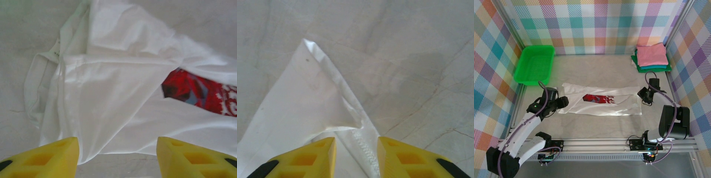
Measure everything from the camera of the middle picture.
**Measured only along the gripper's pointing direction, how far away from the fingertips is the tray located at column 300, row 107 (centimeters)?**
5.9 cm

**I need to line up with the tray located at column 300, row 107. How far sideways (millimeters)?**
57 mm to the left

